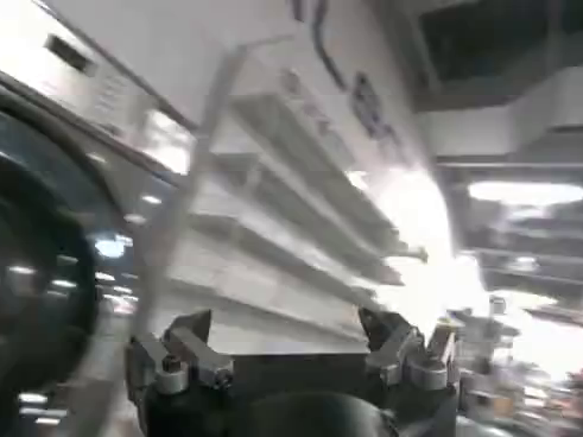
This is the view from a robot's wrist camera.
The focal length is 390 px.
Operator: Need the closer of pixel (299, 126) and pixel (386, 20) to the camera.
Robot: Pixel (299, 126).
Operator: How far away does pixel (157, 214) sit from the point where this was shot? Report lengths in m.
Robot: 0.75 m.
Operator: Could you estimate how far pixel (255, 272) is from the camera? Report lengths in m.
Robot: 2.37 m.
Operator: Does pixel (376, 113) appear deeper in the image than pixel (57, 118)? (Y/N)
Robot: Y.
